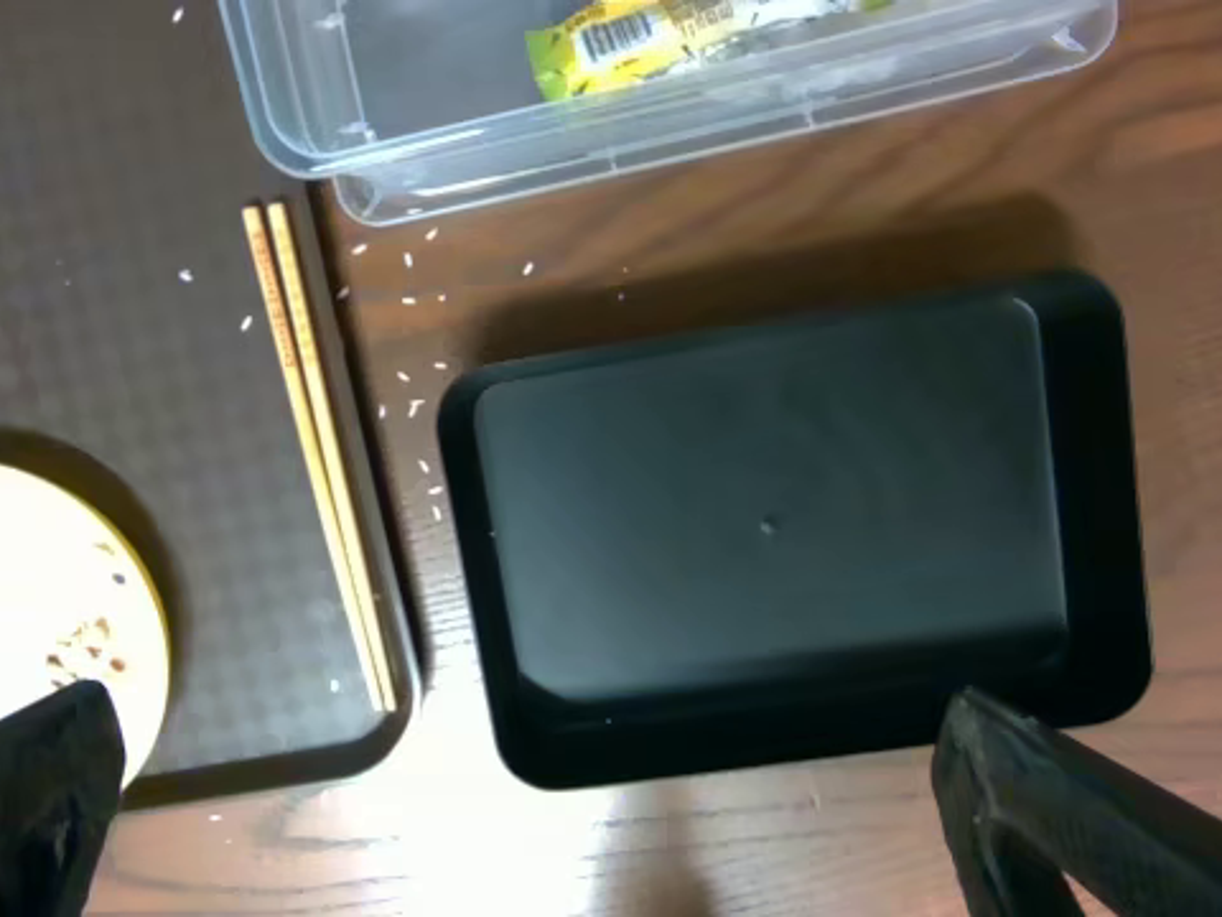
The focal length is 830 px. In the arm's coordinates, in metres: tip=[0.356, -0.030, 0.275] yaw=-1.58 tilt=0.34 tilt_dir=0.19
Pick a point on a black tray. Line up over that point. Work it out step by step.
Black tray: at (798, 526)
Going straight down, the gripper lands at: (563, 472)
Offset right in the picture ≈ 0.104 m
Offset up in the picture ≈ -0.023 m
Picture right, in the arm's axes = (cos(yaw), sin(yaw)) = (cos(-1.58), sin(-1.58)) = (-0.009, -1.000)
Picture up, in the arm's axes = (-sin(yaw), cos(yaw)) = (1.000, -0.009)
Move = offset right · picture right + offset up · picture up = 0.104 · (-0.009, -1.000) + (-0.023) · (1.000, -0.009) = (-0.024, -0.104) m
Goal = tip + move = (0.356, -0.030) + (-0.024, -0.104) = (0.332, -0.134) m
Length of the move = √((-0.024)² + (-0.104)²) = 0.107 m
Lined up before moving (within 0.02 m)? 0.107 ≥ 0.02, so no
